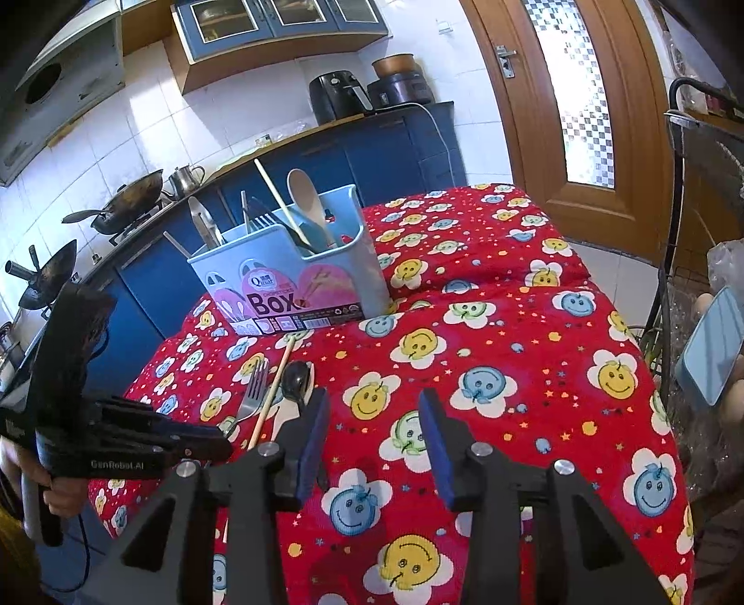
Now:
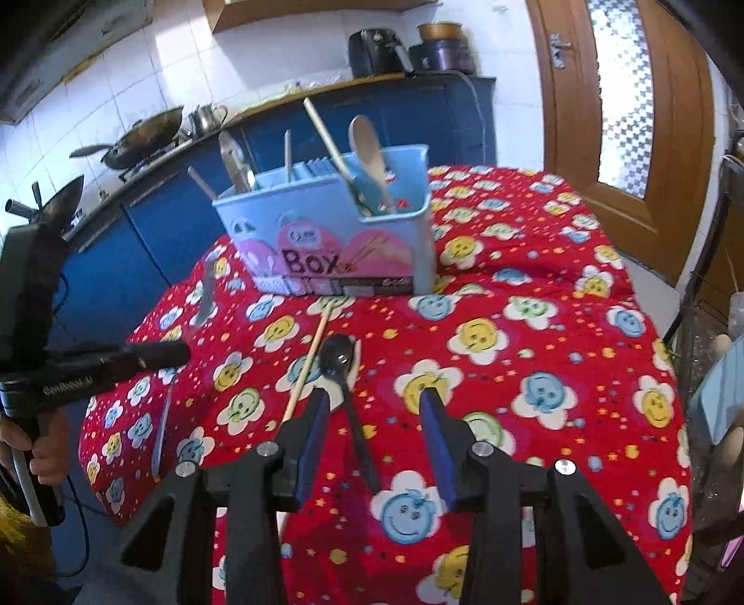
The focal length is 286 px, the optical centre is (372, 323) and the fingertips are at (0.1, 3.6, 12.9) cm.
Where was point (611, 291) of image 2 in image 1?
[561, 279]
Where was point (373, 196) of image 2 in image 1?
[316, 237]
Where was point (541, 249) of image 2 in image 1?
[486, 255]
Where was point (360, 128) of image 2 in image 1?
[297, 180]
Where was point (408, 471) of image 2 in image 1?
[352, 469]
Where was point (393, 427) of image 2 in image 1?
[341, 433]
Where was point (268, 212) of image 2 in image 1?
[231, 264]
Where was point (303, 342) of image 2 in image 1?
[271, 372]
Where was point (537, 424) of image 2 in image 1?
[476, 415]
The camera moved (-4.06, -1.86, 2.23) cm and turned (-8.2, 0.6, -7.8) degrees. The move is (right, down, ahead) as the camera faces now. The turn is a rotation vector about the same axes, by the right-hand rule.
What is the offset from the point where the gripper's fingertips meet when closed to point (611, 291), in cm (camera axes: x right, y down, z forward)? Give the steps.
Match in image 1: (561, 279)
Lens distortion: too large to triangulate
Depth: about 19.6 cm
Right of the camera: about 22.2 cm
Down from the camera: about -3.0 cm
Offset = (right, down, depth) - fingertips = (22.2, -3.0, 19.6) - (0.1, 3.6, 12.9) = (22.1, -6.6, 6.7) cm
Would closing now pinch that exact spot? no
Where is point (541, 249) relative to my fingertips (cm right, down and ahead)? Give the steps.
Match in image 1: (486, 255)
Lens distortion: too large to triangulate
Depth: about 23.2 cm
Right of the camera: about 16.2 cm
Down from the camera: about -7.1 cm
Offset = (right, down, depth) - fingertips = (16.2, -7.1, 23.2) - (0.1, 3.6, 12.9) = (16.1, -10.7, 10.3) cm
Would closing now pinch that exact spot? no
